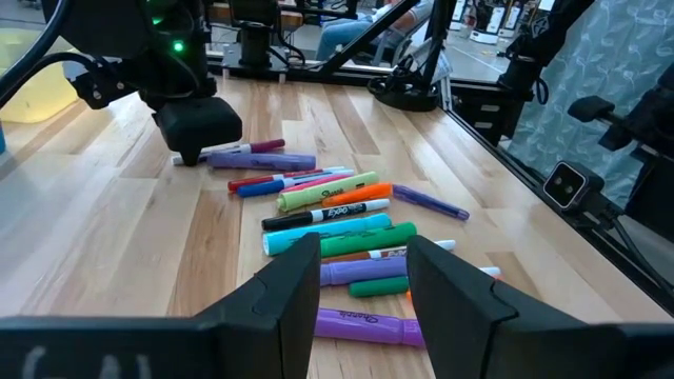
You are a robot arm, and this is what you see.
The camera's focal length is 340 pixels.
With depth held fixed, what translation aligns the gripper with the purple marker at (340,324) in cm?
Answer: Left: 0.9 cm; down: 10.7 cm.
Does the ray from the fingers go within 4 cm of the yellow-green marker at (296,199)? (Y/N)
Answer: N.
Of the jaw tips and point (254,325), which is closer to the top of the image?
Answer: The jaw tips.
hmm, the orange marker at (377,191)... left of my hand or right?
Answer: Right.
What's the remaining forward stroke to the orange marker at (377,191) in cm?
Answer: Approximately 26.4 cm.
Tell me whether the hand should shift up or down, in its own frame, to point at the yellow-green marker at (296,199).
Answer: Down.
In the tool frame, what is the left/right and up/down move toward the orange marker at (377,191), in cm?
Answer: Right: 3.2 cm; down: 7.3 cm.
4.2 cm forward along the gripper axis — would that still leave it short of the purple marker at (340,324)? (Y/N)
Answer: Y.
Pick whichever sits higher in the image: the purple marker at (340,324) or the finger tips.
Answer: The finger tips.
